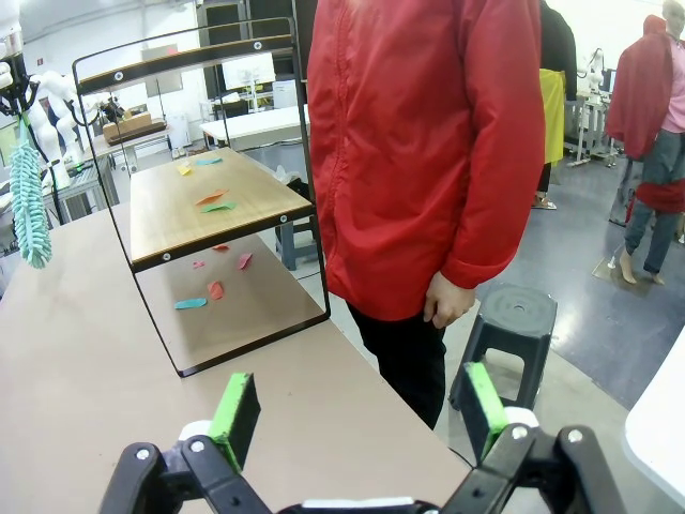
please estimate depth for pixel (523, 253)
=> 2197 millimetres
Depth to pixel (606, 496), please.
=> 64 millimetres
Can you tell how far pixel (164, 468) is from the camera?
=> 89 millimetres
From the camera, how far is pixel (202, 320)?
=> 518 millimetres
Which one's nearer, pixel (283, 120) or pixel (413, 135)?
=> pixel (413, 135)
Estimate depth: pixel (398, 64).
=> 445 millimetres
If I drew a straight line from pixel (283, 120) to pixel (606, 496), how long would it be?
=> 2034 millimetres
